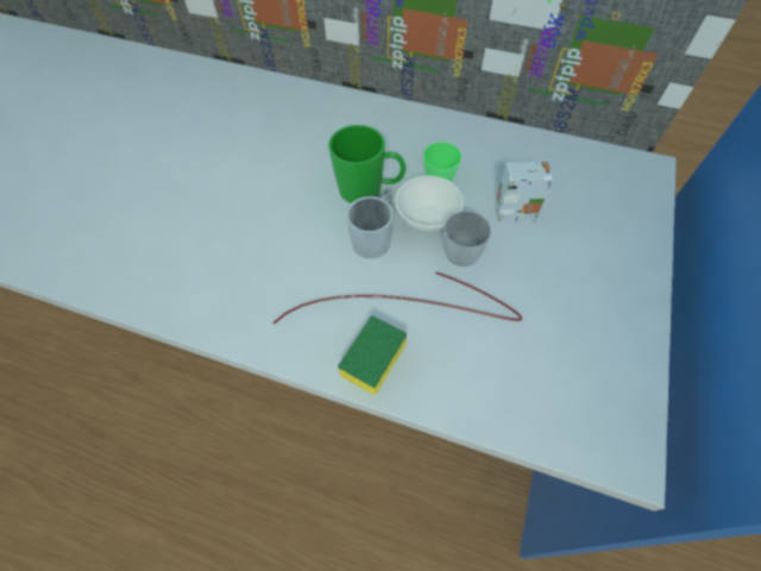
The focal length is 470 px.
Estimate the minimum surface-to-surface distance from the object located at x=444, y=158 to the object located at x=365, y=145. 1.5in
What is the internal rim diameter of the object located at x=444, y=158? 2.5in
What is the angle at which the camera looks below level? 59 deg
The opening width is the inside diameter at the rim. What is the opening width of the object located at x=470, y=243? 2.7in
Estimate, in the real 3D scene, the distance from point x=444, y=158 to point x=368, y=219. 7.6in
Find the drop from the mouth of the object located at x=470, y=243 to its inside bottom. 2.2in
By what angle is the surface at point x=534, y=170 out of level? 0 deg
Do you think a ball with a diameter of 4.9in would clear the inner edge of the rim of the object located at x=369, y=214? no
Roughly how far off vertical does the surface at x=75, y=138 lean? 90 deg
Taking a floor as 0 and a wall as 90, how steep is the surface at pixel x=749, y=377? 90 deg
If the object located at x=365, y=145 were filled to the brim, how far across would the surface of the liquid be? 3.2in
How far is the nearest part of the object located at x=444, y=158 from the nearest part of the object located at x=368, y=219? 3.3in
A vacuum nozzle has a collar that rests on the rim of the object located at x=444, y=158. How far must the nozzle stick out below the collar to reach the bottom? 2.0in
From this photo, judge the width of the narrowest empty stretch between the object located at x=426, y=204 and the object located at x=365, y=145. 0.4in
